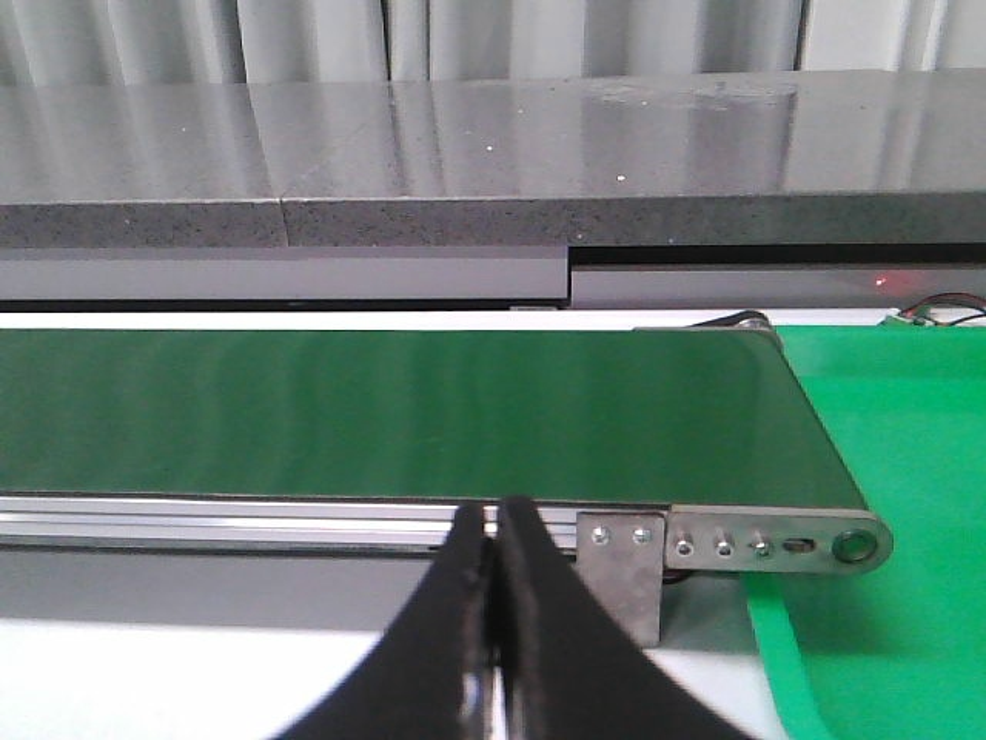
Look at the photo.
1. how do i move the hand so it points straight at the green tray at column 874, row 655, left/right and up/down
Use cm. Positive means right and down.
+15.3, +15.4
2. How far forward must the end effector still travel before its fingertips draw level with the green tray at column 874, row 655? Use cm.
15.2
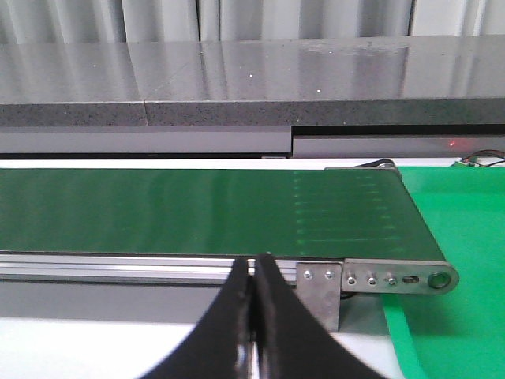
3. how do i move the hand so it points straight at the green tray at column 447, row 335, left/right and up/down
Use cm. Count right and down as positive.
+15.3, +15.4
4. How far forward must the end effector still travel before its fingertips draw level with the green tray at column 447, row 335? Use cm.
15.1
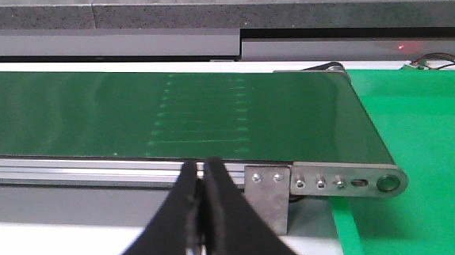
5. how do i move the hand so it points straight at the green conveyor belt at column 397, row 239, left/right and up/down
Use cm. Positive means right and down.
+15.3, +15.4
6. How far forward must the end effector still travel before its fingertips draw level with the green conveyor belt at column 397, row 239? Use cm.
15.1
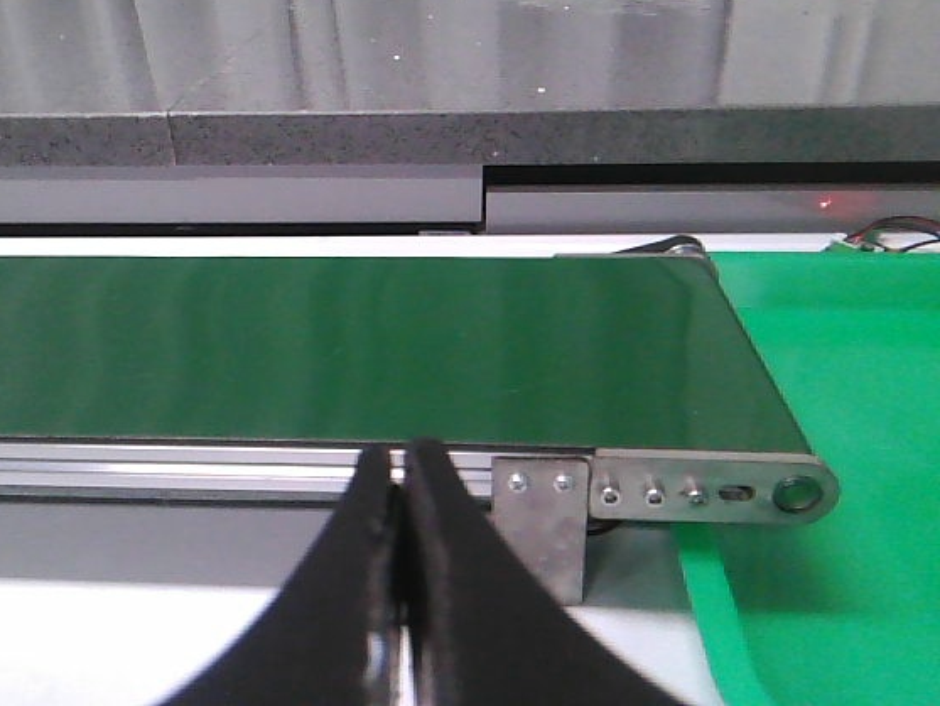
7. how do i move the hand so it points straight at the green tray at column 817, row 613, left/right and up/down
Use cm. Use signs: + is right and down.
+15.3, +15.4
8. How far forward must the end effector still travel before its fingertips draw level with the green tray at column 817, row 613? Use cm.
15.1
